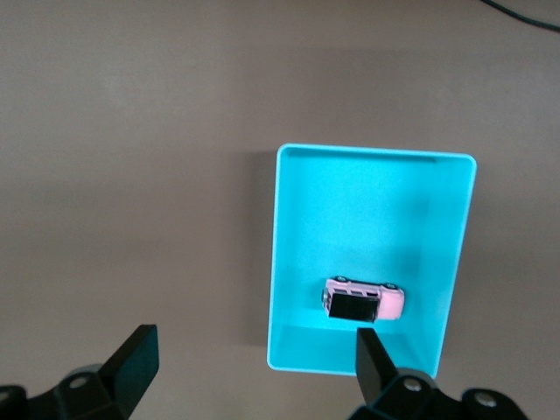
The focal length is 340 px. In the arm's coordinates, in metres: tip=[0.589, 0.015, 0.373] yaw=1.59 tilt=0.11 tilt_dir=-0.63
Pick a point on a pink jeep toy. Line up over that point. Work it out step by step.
Pink jeep toy: at (365, 300)
Going straight down, the gripper lands at: (289, 200)
Gap right in the picture: about 0.115 m
Gap up in the picture: about -0.144 m
Picture right, in the arm's axes = (cos(yaw), sin(yaw)) = (cos(1.59), sin(1.59)) = (-0.019, 1.000)
Picture up, in the arm's axes = (-sin(yaw), cos(yaw)) = (-1.000, -0.019)
Move = gap right * picture right + gap up * picture up = 0.115 * (-0.019, 1.000) + (-0.144) * (-1.000, -0.019) = (0.142, 0.118) m
Target = tip + move = (0.589, 0.015) + (0.142, 0.118) = (0.731, 0.133) m
Length of the move = sqrt(0.142^2 + 0.118^2) = 0.185 m
Lined up before moving (within 0.02 m)? 0.185 >= 0.02, so no
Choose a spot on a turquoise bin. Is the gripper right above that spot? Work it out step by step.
Turquoise bin: at (367, 210)
Going straight down, the gripper lands at: (289, 200)
Gap right in the picture: about 0.123 m
Gap up in the picture: about -0.015 m
Picture right, in the arm's axes = (cos(yaw), sin(yaw)) = (cos(1.59), sin(1.59)) = (-0.019, 1.000)
Picture up, in the arm's axes = (-sin(yaw), cos(yaw)) = (-1.000, -0.019)
Move = gap right * picture right + gap up * picture up = 0.123 * (-0.019, 1.000) + (-0.015) * (-1.000, -0.019) = (0.013, 0.123) m
Target = tip + move = (0.589, 0.015) + (0.013, 0.123) = (0.602, 0.138) m
Length of the move = sqrt(0.013^2 + 0.123^2) = 0.124 m
Lined up (within 0.02 m)? 0.124 >= 0.02, so no
